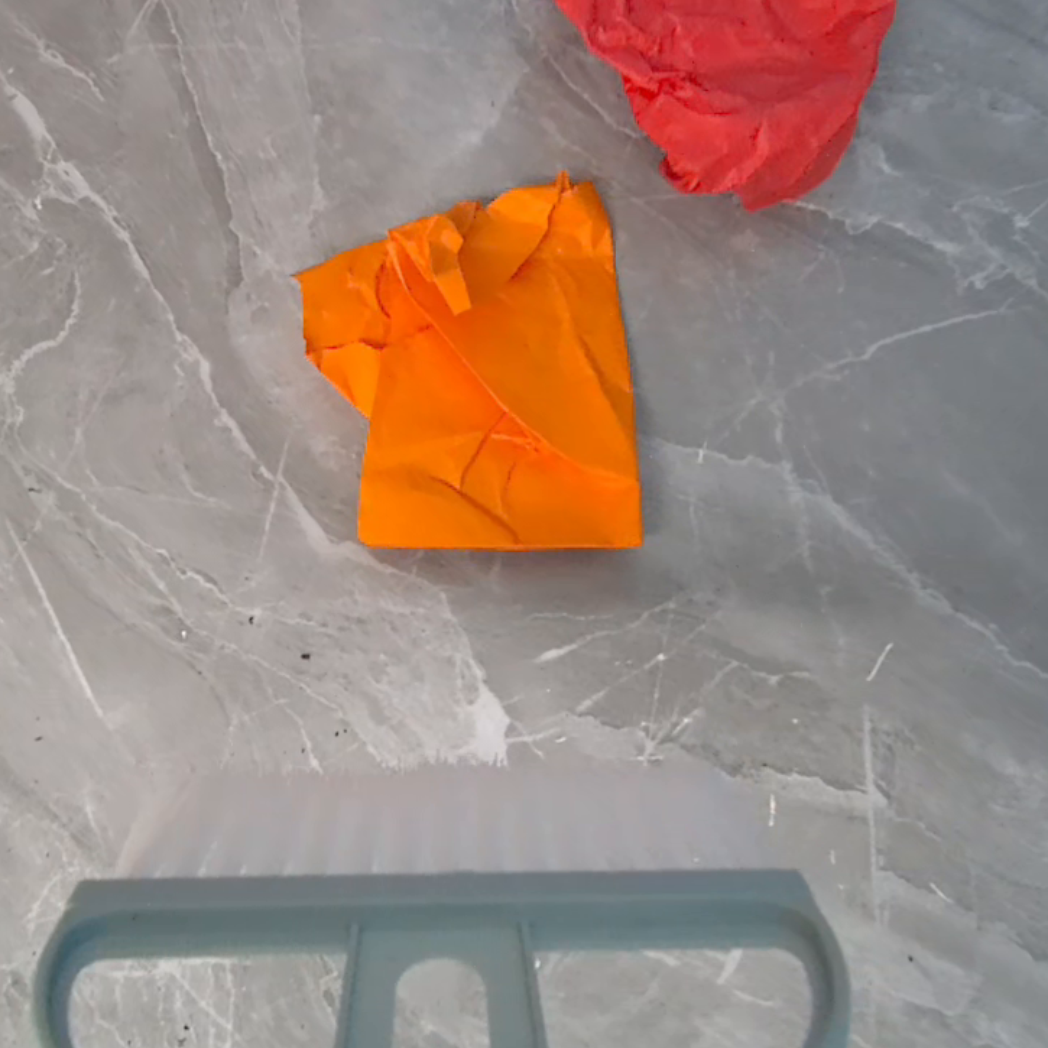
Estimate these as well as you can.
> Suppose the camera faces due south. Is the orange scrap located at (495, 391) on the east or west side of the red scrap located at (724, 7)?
East
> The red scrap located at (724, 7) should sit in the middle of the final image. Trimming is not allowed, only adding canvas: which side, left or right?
Right
